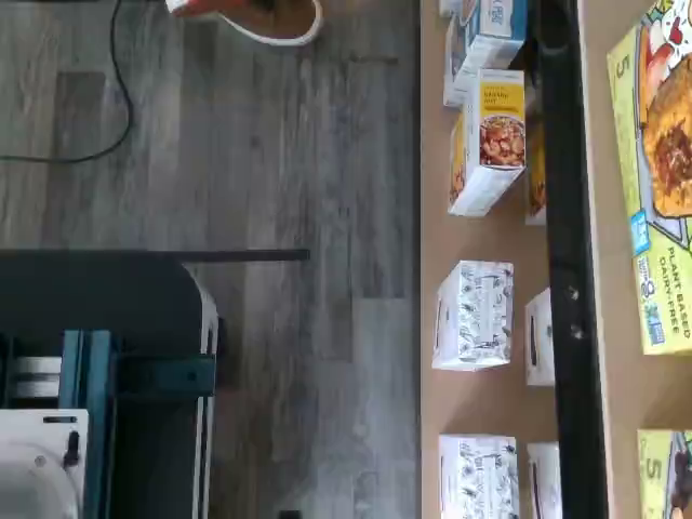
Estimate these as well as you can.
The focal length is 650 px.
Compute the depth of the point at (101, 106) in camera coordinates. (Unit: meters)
1.113 meters
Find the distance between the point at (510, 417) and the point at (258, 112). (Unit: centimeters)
63.9 centimeters
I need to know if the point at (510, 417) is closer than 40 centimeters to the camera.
no
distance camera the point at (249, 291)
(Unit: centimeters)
104.3 centimeters
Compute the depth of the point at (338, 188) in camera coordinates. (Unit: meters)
1.080 meters
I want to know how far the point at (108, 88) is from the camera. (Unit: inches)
44.1 inches
